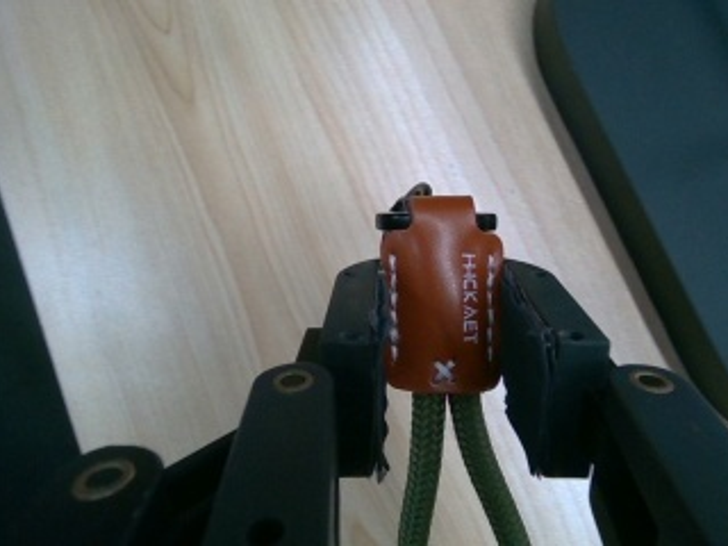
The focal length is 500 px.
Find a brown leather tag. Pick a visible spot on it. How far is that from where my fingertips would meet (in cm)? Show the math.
Where the fingertips would meet: pixel (438, 301), depth ≈ 11.2 cm
Brown leather tag: pixel (442, 258), depth ≈ 8.5 cm
Ahead = object depth − fingertip depth = 8.5 − 11.2 = -2.7 cm
Right of the fingertips ≈ -0.1 cm
Down from the fingertips ≈ -0.9 cm
Straight-line distance = √(ahead² + right² + down²) = √((-2.7)² + (-0.1)² + (-0.9)²) = 2.8 cm
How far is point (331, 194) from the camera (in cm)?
23.6
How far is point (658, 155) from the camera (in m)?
0.240
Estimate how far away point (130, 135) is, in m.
0.239
